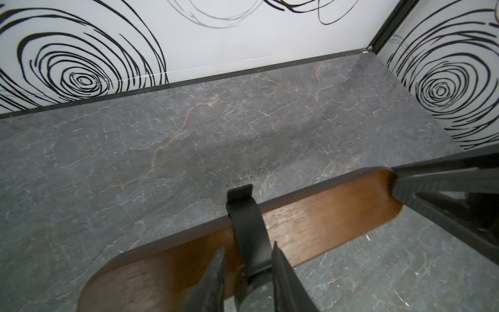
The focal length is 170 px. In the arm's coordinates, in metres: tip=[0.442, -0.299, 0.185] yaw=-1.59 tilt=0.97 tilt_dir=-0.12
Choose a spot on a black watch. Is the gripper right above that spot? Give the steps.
Black watch: at (247, 224)
Going straight down, the gripper lands at: (245, 256)
Gap right in the image ~ 0.001 m
Gap up in the image ~ 0.017 m
Image right, in the arm's axes = (cos(yaw), sin(yaw)) = (cos(-1.59), sin(-1.59)) = (-0.019, -1.000)
Image up, in the arm's axes = (-sin(yaw), cos(yaw)) = (1.000, -0.019)
Move = gap right * image right + gap up * image up = 0.001 * (-0.019, -1.000) + 0.017 * (1.000, -0.019) = (0.017, -0.001) m
New position = tip + move = (0.442, -0.299) + (0.017, -0.001) = (0.459, -0.300) m
Length of the move = sqrt(0.017**2 + (-0.001)**2) = 0.017 m
Lined up (within 0.02 m)? 0.017 < 0.02, so yes
